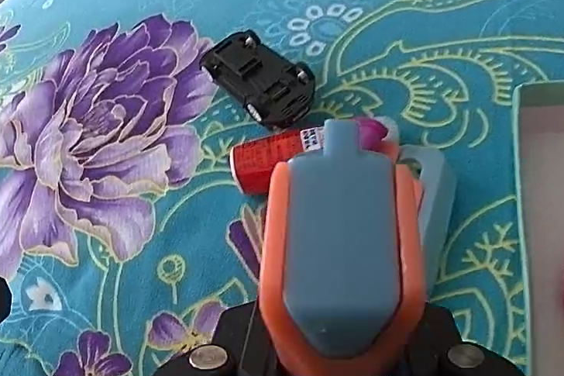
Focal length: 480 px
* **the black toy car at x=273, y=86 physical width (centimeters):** 3.3
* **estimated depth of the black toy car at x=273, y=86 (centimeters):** 23.0
